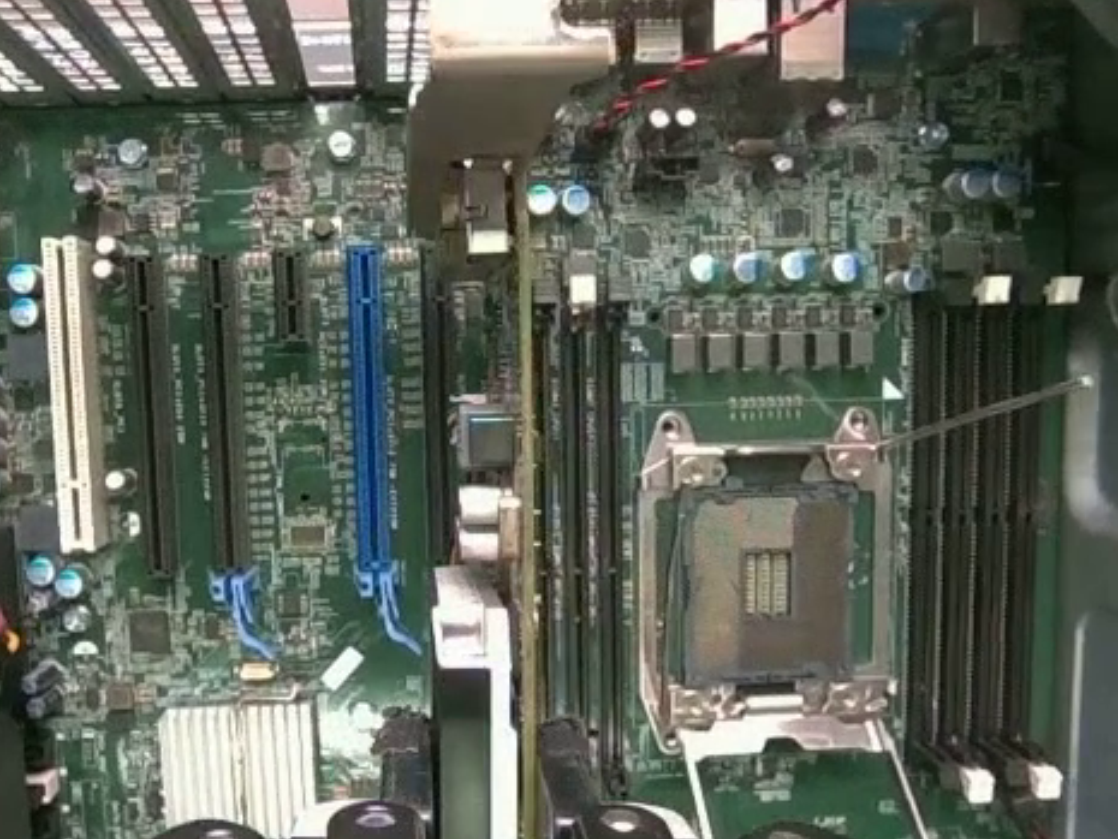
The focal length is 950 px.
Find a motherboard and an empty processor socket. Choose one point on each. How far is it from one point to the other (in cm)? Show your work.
Motherboard: pixel (236, 477), depth: about 27.0 cm
Empty processor socket: pixel (763, 580), depth: about 28.2 cm
Gap in the image plane: about 15.8 cm
Depth gap = 28.2 - 27.0 = 1.2 cm
Distance = sqrt(gap in the image plane^2 + depth gap^2) = sqrt(15.8^2 + 1.2^2) = 15.8 cm
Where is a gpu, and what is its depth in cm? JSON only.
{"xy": [474, 669], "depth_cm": 13.5}
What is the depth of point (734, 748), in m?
0.272
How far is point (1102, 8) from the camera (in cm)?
22.0
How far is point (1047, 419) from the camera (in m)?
0.280
